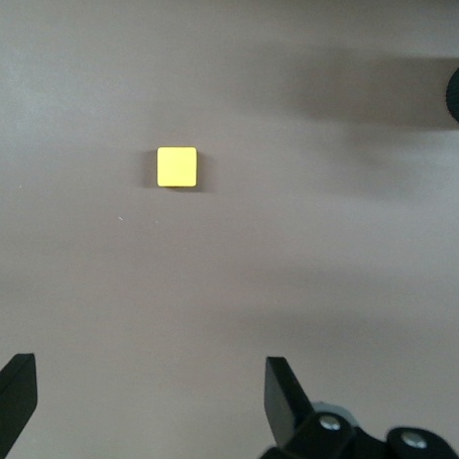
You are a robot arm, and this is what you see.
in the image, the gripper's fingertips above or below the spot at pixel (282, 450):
above
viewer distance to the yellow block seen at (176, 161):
51.0 centimetres
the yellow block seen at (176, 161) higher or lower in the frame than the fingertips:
higher
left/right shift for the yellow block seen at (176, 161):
0.9 centimetres right
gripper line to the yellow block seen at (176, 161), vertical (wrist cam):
10.0 centimetres up
